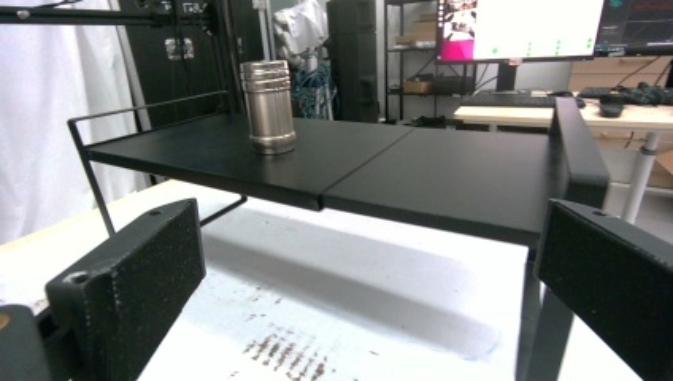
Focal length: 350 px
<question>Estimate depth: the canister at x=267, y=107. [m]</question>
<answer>I'd estimate 0.30 m.</answer>
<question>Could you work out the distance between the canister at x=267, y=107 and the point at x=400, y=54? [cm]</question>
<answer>Just about 322 cm.</answer>
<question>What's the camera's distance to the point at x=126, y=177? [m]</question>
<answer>It's 1.74 m away.</answer>
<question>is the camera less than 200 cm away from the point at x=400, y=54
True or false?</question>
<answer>False.</answer>
